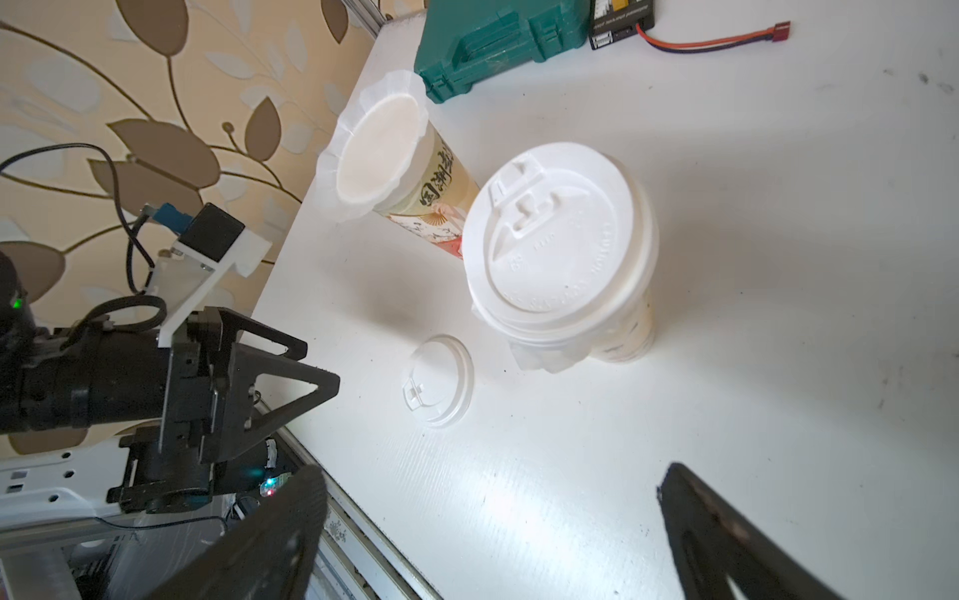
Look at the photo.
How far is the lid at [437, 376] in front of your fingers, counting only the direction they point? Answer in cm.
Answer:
22.3
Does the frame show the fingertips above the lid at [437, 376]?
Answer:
no
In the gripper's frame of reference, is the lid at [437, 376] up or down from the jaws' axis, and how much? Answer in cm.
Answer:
down: 14.6
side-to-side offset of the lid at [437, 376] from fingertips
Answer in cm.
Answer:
left: 5.5
